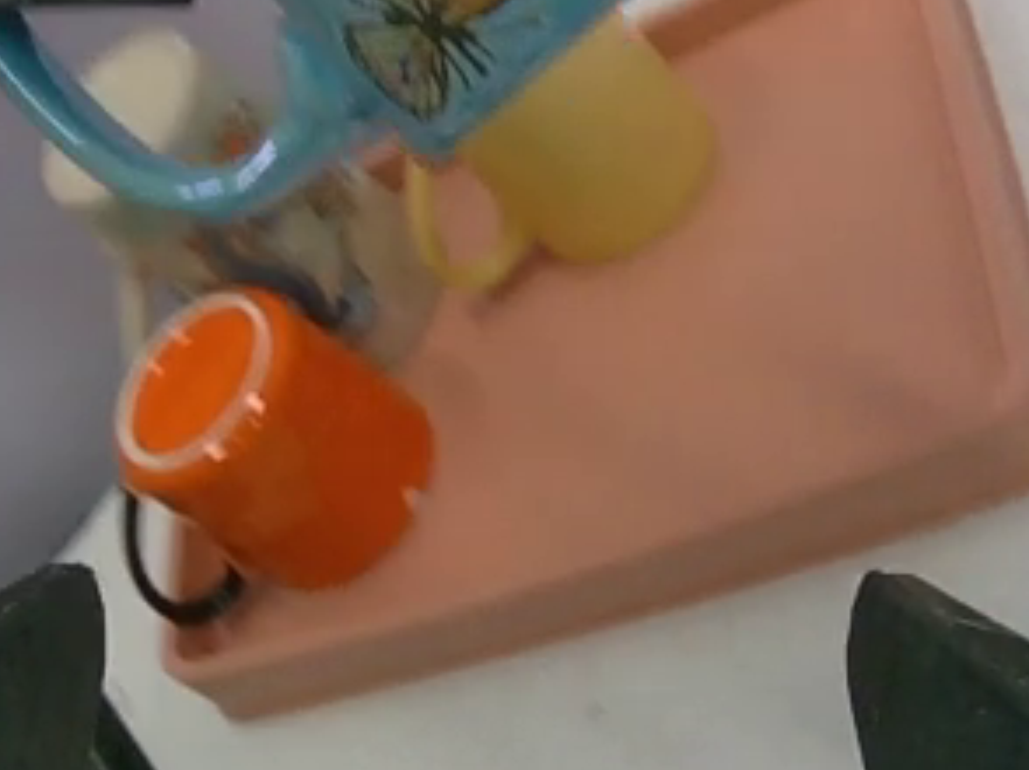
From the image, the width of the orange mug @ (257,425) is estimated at 11.0 centimetres.
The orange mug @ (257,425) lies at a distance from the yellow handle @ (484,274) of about 11.8 centimetres.
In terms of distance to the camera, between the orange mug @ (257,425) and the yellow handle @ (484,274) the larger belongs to the yellow handle.
